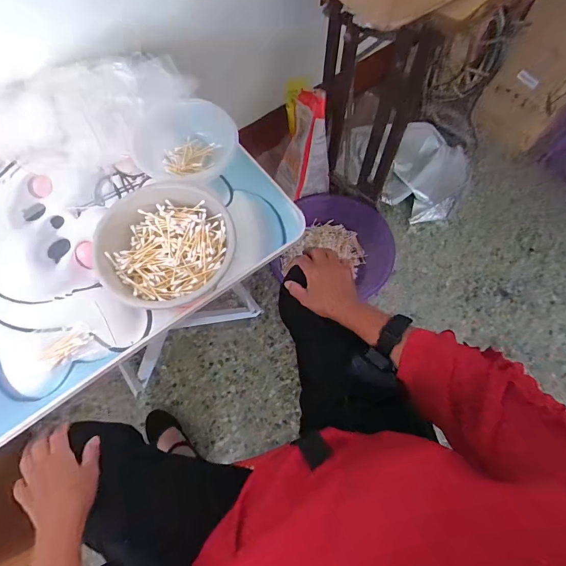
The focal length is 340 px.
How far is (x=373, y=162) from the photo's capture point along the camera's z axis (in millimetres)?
919

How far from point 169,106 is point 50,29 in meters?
0.446

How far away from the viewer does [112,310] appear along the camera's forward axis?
48.4 centimetres

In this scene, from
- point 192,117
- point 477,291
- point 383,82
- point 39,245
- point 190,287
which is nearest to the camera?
point 190,287

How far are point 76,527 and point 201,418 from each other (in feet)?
1.762

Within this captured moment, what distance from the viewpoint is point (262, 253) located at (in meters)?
0.550

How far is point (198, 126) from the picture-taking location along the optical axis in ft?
1.983

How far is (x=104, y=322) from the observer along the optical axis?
0.479m

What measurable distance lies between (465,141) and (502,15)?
1.207 ft

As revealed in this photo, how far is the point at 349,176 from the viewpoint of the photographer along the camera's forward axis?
40.27 inches

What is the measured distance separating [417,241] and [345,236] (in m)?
0.252

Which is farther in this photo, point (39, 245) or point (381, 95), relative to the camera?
point (381, 95)

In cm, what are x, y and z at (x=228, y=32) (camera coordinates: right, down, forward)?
(-15.2, -70.5, 96.8)

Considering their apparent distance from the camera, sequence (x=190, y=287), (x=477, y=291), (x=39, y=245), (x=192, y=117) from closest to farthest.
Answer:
(x=190, y=287) < (x=39, y=245) < (x=192, y=117) < (x=477, y=291)

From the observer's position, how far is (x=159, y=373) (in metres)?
0.945

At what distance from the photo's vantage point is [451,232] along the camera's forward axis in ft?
3.695

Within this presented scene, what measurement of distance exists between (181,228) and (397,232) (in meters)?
0.873

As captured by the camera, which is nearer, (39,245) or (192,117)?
(39,245)

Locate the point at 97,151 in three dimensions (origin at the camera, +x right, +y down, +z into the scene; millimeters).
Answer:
(-317, -225, 588)

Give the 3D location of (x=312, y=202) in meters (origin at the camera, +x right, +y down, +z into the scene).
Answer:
(0.097, -0.261, 1.113)

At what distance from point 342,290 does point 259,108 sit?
85.8 centimetres

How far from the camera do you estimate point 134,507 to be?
49.4 cm

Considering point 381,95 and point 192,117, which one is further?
point 381,95
